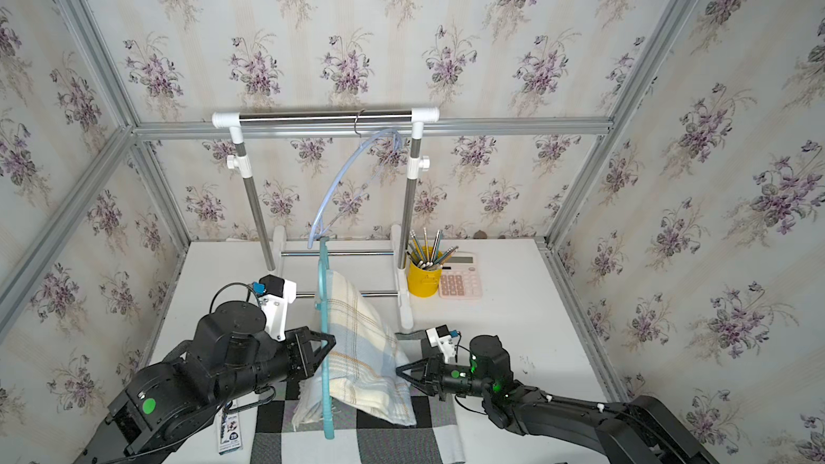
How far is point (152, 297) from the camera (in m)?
1.081
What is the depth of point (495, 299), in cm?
109.1
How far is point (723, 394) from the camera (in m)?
0.724
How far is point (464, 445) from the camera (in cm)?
83.5
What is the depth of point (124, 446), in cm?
37.9
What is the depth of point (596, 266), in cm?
108.2
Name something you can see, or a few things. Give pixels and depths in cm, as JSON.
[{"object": "yellow pencil cup", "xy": [421, 282], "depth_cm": 103.7}, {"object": "pencils in cup", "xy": [424, 256], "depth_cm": 106.5}]
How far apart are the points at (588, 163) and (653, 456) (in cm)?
85.2
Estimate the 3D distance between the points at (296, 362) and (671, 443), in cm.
47.6
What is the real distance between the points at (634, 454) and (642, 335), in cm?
60.4
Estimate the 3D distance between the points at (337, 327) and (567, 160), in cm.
81.9
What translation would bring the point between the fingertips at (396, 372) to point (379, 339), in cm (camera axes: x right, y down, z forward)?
-3.9, -7.5, -4.1
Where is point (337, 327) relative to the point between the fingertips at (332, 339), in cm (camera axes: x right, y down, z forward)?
0.4, -0.7, 9.4
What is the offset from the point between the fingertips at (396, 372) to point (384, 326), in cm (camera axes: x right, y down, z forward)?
-2.7, -9.7, 0.0
